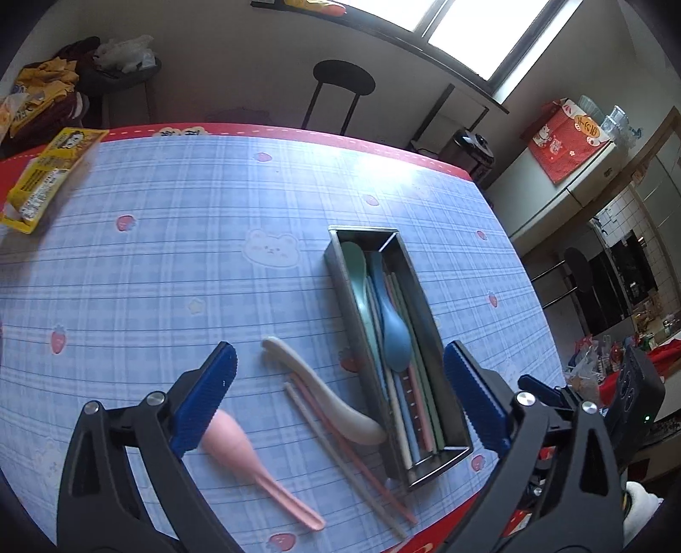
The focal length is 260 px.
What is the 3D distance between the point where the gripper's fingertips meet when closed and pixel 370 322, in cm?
14.6

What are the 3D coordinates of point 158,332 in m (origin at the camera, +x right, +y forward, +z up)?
(-0.169, 0.198, -0.055)

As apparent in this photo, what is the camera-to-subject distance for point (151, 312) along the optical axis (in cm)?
20.3

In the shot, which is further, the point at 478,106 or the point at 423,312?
the point at 478,106

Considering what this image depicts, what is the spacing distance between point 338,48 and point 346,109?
12.54 inches

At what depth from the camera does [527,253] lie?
6.084ft

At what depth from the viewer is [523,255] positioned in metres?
1.864

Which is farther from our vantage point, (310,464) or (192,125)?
(192,125)

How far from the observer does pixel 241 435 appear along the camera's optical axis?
174mm

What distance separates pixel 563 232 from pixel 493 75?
1.348 metres

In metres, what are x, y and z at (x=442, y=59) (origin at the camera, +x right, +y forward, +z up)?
(0.560, 0.997, 1.173)

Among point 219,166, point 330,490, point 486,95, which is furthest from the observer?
point 486,95

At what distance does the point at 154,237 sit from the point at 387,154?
457mm

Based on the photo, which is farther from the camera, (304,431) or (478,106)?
(478,106)

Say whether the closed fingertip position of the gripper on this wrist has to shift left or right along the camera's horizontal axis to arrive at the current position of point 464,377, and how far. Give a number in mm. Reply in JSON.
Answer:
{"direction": "right", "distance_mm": 48}

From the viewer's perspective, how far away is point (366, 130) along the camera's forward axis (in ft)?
4.142

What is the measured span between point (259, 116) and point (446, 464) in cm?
128.6

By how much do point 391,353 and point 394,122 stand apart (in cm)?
134.9

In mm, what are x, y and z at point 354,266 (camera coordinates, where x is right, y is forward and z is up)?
(16, 301, 8)

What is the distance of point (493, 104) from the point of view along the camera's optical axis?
3.819ft

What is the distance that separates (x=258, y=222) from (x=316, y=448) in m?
0.255

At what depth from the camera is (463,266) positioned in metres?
0.413

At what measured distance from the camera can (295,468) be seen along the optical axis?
0.607ft

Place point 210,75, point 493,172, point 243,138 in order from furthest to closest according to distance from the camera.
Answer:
1. point 493,172
2. point 210,75
3. point 243,138

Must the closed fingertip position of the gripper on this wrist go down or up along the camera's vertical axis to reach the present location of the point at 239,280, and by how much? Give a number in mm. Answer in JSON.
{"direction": "up", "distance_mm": 28}

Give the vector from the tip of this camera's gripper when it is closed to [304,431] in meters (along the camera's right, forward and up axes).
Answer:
(-0.032, 0.076, -0.110)

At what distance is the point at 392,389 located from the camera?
255mm
